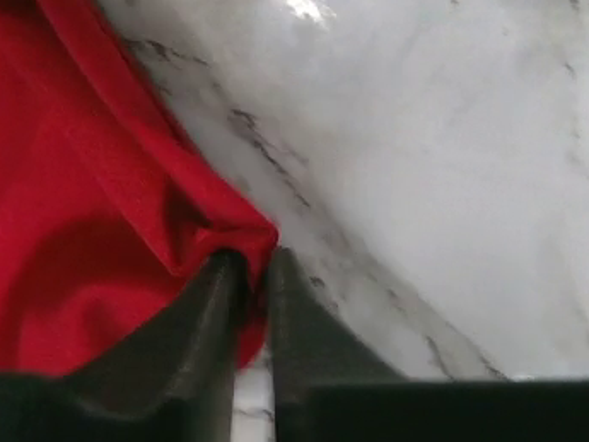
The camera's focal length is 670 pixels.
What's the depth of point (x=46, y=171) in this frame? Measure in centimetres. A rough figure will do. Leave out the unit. 19
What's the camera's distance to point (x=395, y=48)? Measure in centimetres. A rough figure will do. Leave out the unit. 16
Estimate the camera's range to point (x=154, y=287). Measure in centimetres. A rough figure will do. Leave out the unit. 18
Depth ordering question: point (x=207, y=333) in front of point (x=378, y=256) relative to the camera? yes
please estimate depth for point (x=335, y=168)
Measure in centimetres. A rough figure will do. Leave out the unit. 17
